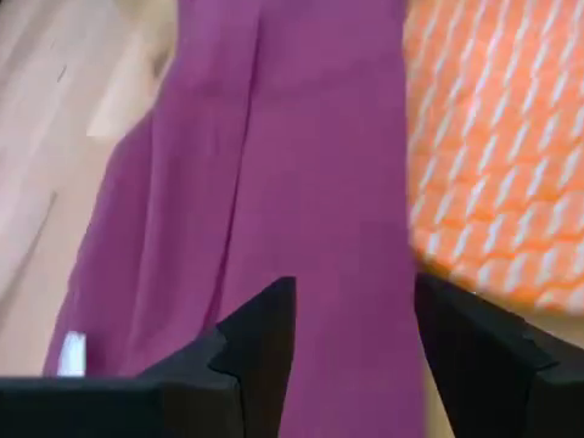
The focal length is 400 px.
How far is pixel x=310, y=309 from where the picture was taken (millimeters)? -> The depth is 209 millimeters.
How far is pixel x=239, y=396 from where the picture was taken (millimeters)? -> The depth is 56 millimeters.
How far is pixel x=239, y=323 from where the picture was taken (millimeters)? -> The depth is 75 millimeters.
How far is pixel x=48, y=282 from where the picture was taken (millimeters)? -> The depth is 277 millimeters.
How far is pixel x=470, y=96 from where the picture was taken (millimeters)? -> The depth is 211 millimeters.
